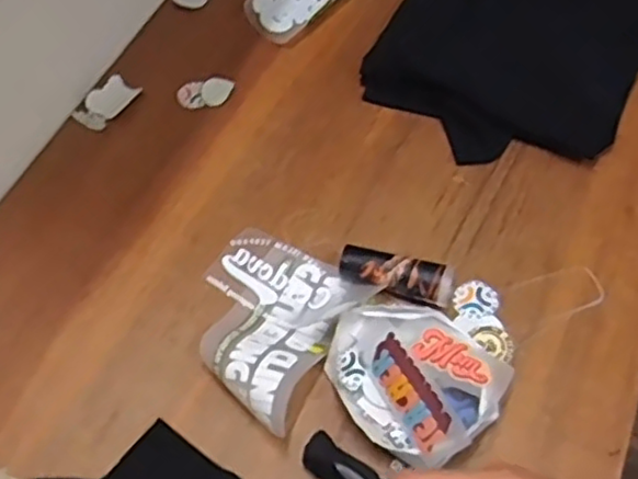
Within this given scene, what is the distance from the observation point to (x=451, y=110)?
1.04 meters

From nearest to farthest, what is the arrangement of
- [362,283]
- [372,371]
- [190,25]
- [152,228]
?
1. [372,371]
2. [362,283]
3. [152,228]
4. [190,25]

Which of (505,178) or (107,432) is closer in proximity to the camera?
(107,432)

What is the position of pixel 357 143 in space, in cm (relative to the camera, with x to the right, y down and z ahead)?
(5.6, -13.8, 104.0)

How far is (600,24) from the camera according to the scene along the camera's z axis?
1.23m

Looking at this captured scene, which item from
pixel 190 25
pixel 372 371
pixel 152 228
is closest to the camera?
pixel 372 371

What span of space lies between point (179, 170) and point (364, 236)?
0.30 metres

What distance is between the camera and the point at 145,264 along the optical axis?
3.114 ft

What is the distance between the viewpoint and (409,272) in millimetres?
873

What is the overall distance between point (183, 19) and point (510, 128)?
0.60m

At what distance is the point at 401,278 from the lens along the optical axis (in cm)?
87.2

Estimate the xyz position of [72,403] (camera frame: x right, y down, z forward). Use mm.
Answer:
(-298, 200, 842)

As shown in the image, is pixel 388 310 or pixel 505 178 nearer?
pixel 388 310

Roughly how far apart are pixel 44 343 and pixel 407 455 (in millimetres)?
483

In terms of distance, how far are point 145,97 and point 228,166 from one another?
21.1 cm

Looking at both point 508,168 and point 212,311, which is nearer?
point 212,311

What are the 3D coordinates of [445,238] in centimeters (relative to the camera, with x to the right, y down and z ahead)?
(16.7, 0.0, 93.6)

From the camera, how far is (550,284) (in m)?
0.90

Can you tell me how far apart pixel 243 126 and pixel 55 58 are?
1.026 feet

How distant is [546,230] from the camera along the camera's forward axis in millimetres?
944

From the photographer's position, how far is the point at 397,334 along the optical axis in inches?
32.54

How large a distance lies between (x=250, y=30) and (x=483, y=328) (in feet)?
2.16

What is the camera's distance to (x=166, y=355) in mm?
866
